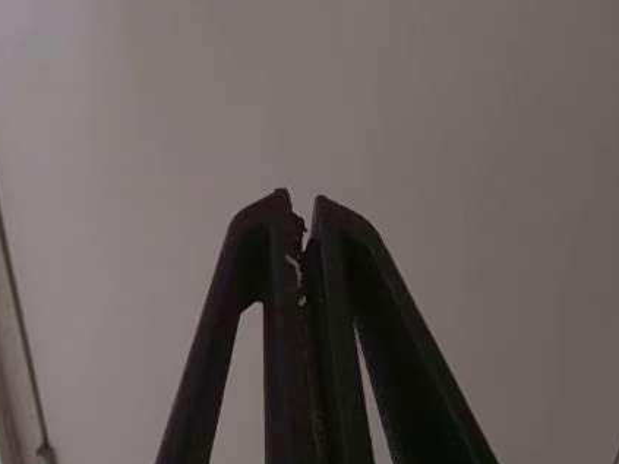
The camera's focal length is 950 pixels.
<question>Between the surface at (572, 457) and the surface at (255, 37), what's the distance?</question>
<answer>47.6 cm.</answer>
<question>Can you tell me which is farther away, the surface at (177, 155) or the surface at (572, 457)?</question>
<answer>The surface at (572, 457).</answer>
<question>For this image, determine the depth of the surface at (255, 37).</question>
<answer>59.8 cm.</answer>
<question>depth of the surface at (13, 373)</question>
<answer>78.3 cm.</answer>
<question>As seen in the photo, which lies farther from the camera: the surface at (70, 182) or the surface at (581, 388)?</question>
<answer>The surface at (581, 388).</answer>
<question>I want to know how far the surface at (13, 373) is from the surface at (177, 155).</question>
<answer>27.0 cm.</answer>
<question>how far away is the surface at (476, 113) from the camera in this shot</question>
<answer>63.3 cm.</answer>
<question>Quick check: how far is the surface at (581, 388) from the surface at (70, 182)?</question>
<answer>43.7 cm.</answer>
